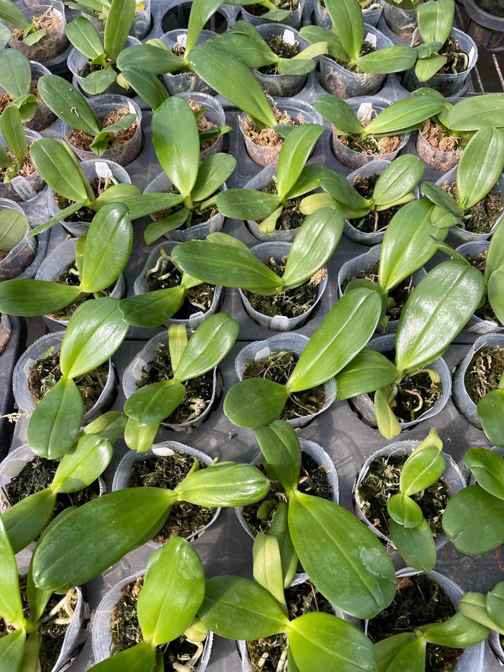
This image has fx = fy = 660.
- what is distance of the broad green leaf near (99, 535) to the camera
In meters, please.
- 0.447 m.
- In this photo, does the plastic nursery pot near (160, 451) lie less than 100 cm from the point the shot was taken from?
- Yes.
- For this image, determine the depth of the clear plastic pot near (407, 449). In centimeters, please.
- 55.6 cm.
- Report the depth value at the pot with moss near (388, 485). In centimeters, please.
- 54.1 cm.
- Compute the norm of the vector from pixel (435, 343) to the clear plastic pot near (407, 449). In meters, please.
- 0.098 m.
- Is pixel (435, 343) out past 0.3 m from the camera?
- Yes.
